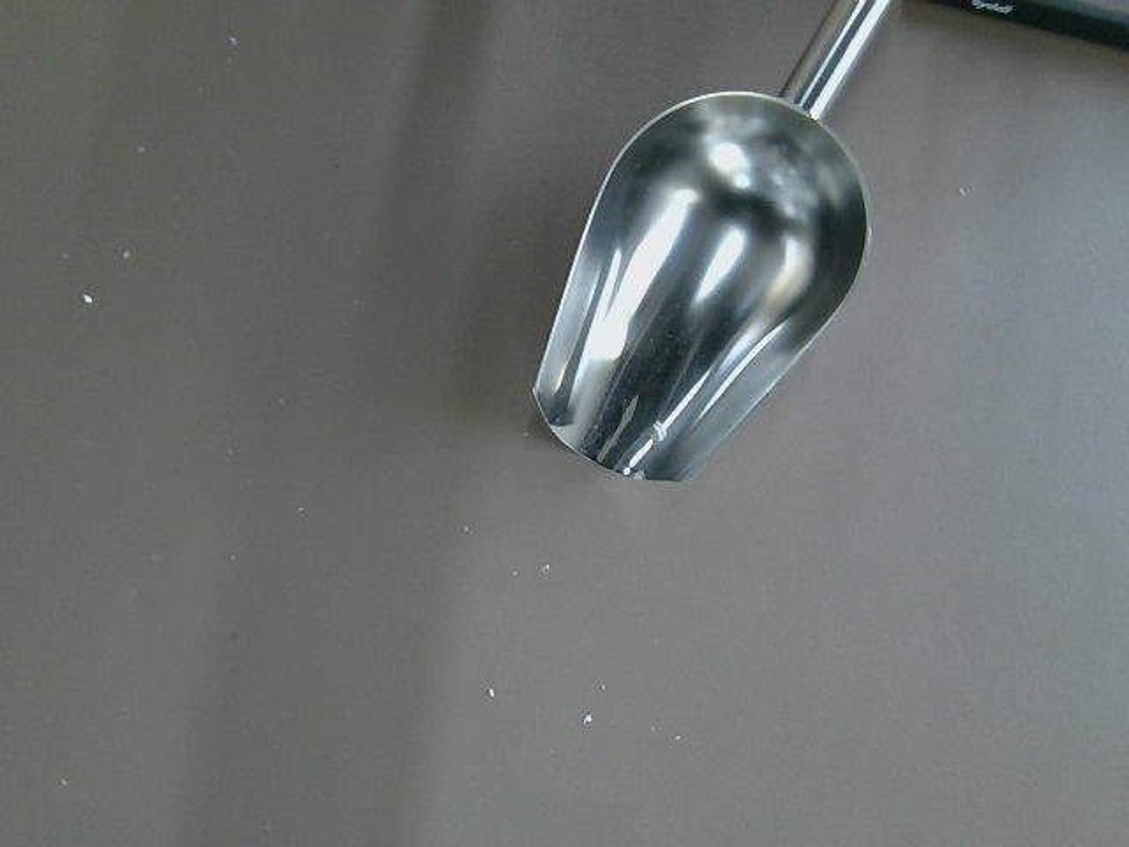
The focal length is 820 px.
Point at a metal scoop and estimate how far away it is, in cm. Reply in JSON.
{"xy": [706, 283], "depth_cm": 30.8}
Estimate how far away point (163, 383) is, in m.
0.324
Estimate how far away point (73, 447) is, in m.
0.323
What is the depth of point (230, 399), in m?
0.324
